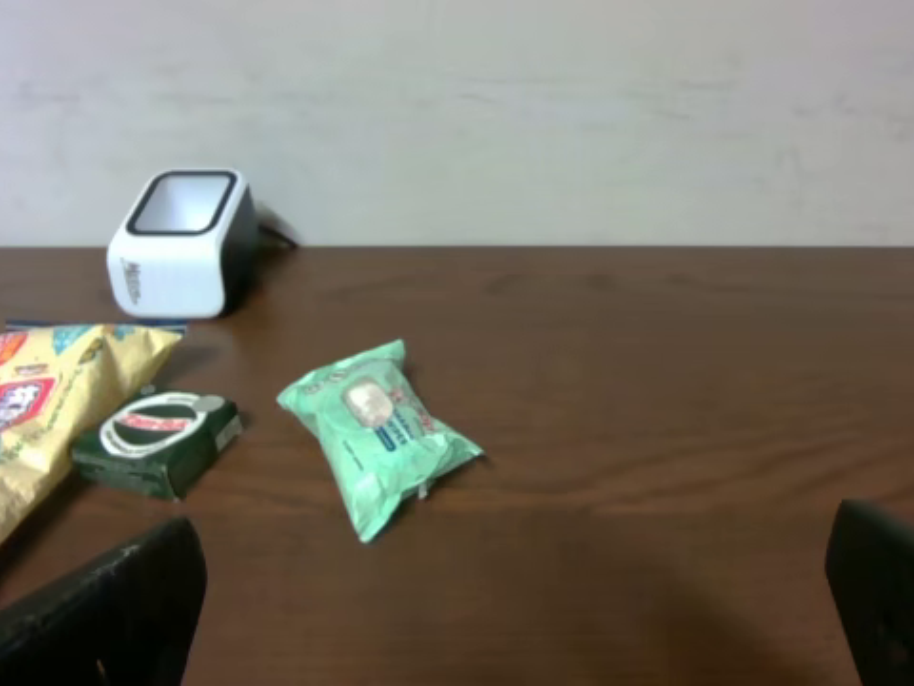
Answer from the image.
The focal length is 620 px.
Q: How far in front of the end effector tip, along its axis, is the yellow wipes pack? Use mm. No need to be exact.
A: 235 mm
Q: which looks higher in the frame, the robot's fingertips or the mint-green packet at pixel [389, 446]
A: the mint-green packet at pixel [389, 446]
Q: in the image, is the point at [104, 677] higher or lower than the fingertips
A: lower
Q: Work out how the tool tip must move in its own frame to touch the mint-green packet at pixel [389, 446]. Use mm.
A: 58 mm to the left, then 108 mm down, then 191 mm forward
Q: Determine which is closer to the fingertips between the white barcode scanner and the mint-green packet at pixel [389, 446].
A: the mint-green packet
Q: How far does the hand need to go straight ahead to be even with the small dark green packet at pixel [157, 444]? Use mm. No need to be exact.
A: 197 mm
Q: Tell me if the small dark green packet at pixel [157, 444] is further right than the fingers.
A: no
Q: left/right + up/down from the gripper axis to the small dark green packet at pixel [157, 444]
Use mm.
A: 182 mm to the left, then 112 mm down
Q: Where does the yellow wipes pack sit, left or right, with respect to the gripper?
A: left
